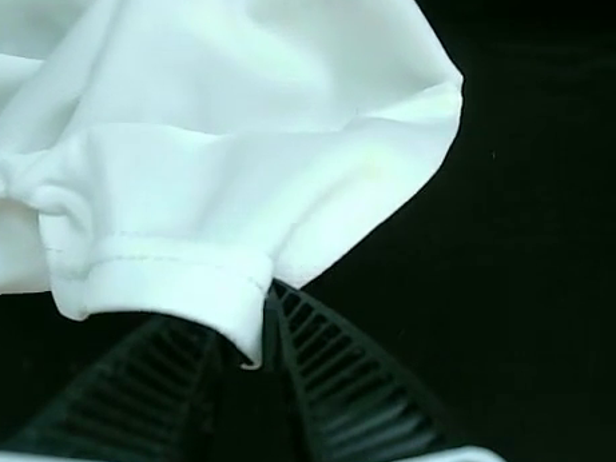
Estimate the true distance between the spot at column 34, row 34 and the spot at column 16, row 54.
The actual distance between the spot at column 34, row 34 and the spot at column 16, row 54 is close to 9 mm.
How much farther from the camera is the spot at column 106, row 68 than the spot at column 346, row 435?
From the camera, the spot at column 106, row 68 is more distant than the spot at column 346, row 435 by 74 mm.
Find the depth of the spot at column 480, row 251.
Measured from the camera, the spot at column 480, row 251 is 228 mm away.
